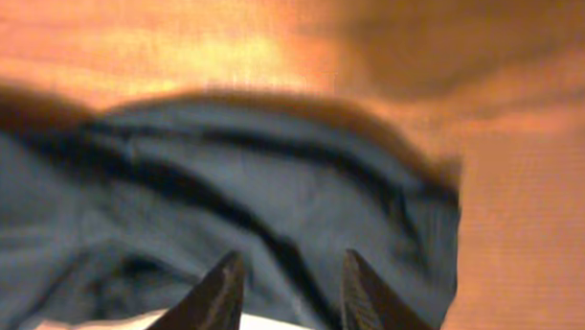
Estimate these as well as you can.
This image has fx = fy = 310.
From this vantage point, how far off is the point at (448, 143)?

163 millimeters

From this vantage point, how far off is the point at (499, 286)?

183 millimeters

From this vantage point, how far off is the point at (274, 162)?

172 millimeters

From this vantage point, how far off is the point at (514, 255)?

177 millimeters

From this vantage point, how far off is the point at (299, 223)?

180 millimeters

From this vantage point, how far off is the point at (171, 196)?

179 millimeters

